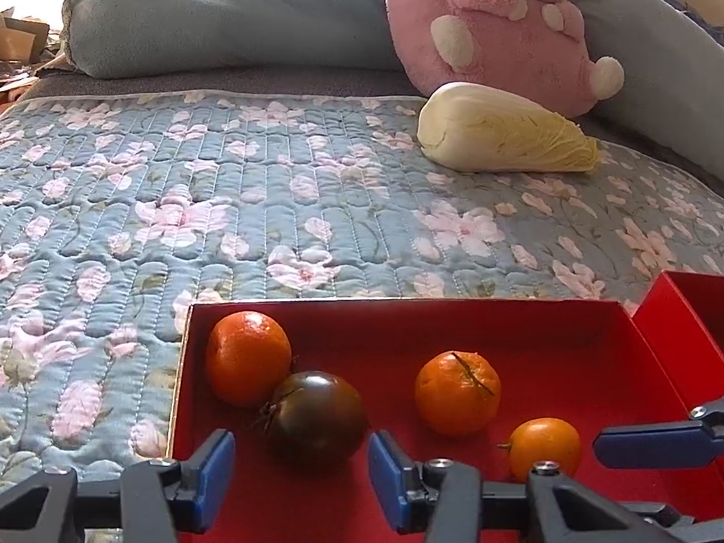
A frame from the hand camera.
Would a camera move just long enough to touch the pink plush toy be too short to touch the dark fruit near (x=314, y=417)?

no

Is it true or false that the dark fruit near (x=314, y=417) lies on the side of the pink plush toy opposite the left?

false

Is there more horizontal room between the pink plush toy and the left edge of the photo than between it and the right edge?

yes

